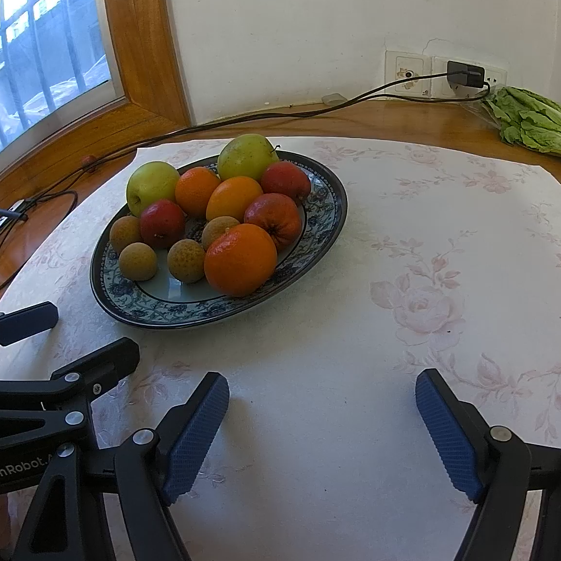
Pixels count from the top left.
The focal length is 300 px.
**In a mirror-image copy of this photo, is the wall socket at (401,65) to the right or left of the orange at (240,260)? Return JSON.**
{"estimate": "left"}

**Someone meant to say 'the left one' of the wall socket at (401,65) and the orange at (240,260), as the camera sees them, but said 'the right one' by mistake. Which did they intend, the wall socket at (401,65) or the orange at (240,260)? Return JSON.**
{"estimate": "the orange"}

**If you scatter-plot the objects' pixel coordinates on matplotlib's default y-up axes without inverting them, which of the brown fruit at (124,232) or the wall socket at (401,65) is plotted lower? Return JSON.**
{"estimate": "the wall socket"}

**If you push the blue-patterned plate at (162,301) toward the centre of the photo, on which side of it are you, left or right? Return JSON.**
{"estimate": "left"}

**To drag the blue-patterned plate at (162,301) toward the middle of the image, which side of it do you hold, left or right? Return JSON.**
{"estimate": "right"}

